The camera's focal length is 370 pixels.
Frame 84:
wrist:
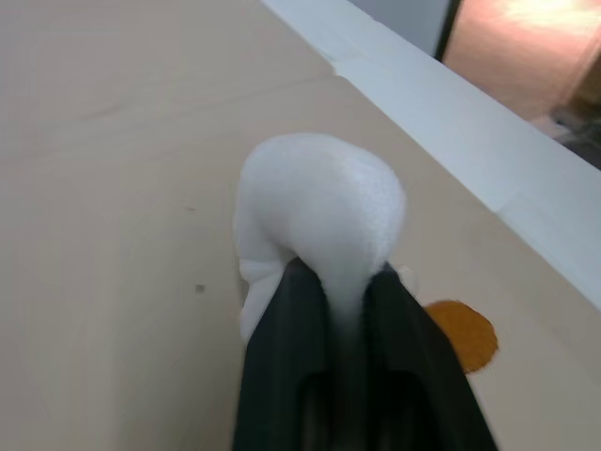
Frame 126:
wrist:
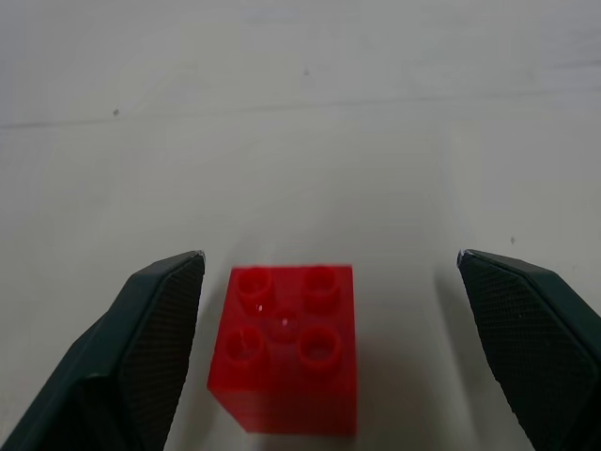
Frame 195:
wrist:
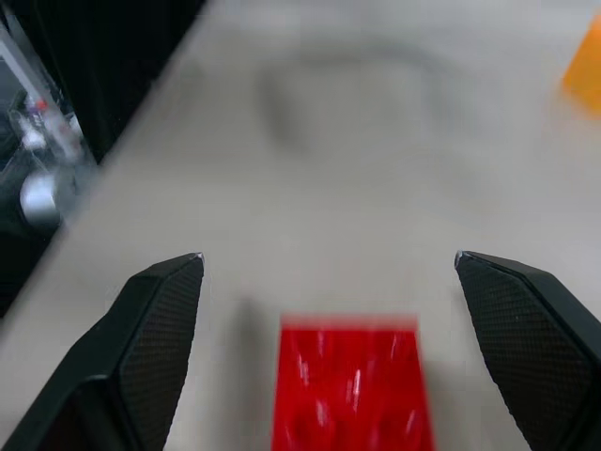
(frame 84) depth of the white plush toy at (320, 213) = 76 mm
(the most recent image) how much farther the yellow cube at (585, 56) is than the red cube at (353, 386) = 95 mm
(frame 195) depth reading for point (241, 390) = 106 mm
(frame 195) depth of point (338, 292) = 126 mm
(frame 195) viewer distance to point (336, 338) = 91 mm
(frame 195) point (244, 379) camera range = 109 mm
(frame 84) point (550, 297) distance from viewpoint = 161 mm
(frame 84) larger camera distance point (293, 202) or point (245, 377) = point (293, 202)
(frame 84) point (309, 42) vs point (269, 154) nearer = point (269, 154)
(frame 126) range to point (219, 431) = 91 mm
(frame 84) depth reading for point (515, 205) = 196 mm
